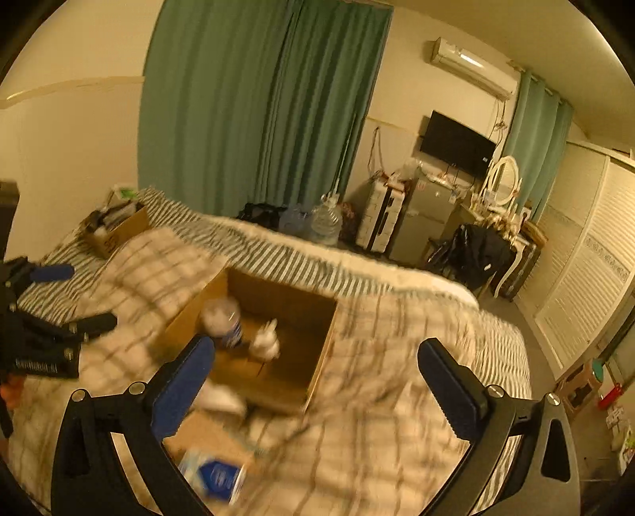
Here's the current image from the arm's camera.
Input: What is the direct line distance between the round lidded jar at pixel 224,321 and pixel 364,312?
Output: 10.7 inches
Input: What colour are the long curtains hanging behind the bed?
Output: Green
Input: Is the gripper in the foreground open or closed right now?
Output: The gripper is open, with its two fingers spread wide apart.
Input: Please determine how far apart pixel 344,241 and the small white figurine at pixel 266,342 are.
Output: 73.2 inches
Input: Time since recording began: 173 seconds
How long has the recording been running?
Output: 173 seconds
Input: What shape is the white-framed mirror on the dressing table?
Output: Oval
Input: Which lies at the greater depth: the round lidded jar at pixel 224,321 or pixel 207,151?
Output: pixel 207,151
